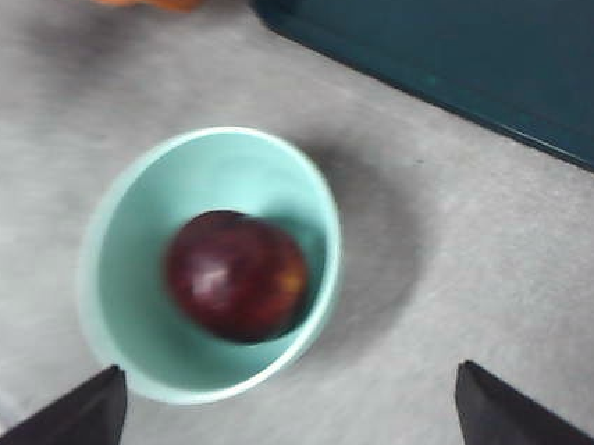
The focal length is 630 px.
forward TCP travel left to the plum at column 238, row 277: 131 mm
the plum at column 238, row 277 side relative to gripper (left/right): Left
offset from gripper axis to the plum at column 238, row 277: Left: 22 mm, then down: 39 mm
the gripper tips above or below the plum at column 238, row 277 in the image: Below
